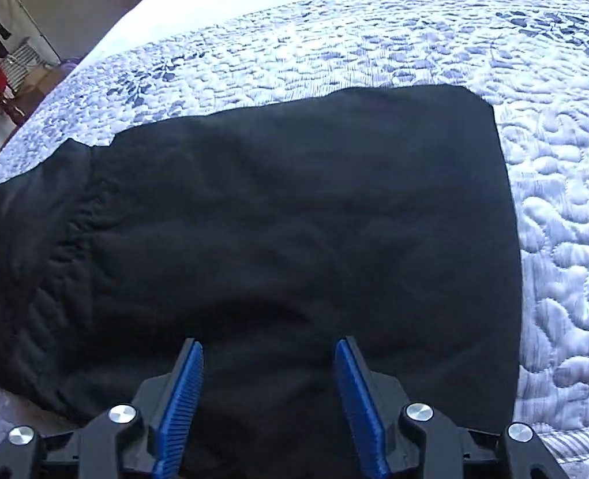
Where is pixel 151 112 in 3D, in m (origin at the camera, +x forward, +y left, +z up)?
(0.397, 0.176, 0.161)

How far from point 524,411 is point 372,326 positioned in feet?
0.329

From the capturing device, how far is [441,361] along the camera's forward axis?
0.113 meters

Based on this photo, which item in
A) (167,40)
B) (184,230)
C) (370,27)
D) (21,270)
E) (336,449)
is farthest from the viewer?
(167,40)

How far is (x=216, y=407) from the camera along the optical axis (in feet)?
0.407

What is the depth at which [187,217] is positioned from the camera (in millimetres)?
171

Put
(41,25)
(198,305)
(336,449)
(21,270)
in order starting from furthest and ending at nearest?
(41,25) > (21,270) > (198,305) > (336,449)

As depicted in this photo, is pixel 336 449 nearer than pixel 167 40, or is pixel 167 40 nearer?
pixel 336 449

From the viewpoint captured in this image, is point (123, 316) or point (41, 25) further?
point (41, 25)

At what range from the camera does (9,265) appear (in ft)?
0.750

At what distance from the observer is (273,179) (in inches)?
6.60

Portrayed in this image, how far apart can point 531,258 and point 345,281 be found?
118 mm

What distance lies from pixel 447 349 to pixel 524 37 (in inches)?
15.27

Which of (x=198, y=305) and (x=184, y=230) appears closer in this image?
(x=198, y=305)

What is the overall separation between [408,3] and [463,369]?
504mm

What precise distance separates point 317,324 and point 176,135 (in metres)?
0.147

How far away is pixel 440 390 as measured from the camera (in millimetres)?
108

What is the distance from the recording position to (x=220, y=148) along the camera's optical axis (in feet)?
0.617

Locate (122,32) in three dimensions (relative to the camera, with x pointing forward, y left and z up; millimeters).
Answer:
(810, 482, 609)

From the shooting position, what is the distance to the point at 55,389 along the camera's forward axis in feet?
0.488

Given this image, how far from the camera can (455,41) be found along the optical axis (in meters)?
0.316

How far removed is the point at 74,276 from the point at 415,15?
477 millimetres

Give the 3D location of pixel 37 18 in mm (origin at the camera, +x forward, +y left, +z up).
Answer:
(1720, 1860, 1698)
